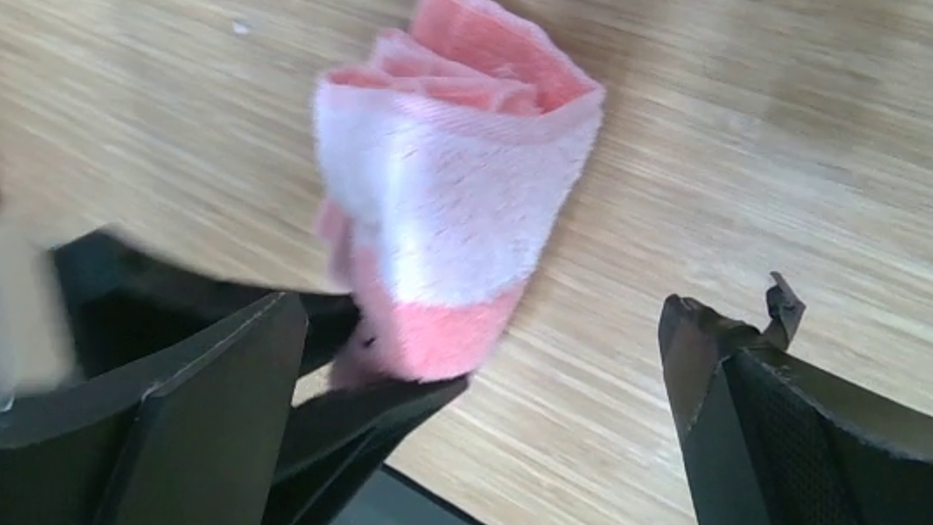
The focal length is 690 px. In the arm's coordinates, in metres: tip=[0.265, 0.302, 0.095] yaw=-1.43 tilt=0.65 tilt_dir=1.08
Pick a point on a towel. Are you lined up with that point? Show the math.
Towel: pixel (455, 140)
Going straight down, the gripper lands at: (620, 180)
Error right in the picture ≈ -0.025 m
Error up in the picture ≈ 0.025 m
Picture right, in the arm's axes = (cos(yaw), sin(yaw)) = (cos(-1.43), sin(-1.43)) = (0.140, -0.990)
Picture up, in the arm's axes = (-sin(yaw), cos(yaw)) = (0.990, 0.140)
Move = error right × picture right + error up × picture up = -0.025 × (0.140, -0.990) + 0.025 × (0.990, 0.140) = (0.021, 0.028) m
Target = tip + move = (0.265, 0.302) + (0.021, 0.028) = (0.286, 0.330) m
Distance to move = √(0.021² + 0.028²) = 0.035 m
Lined up (within 0.02 m)? 0.035 ≥ 0.02, so no
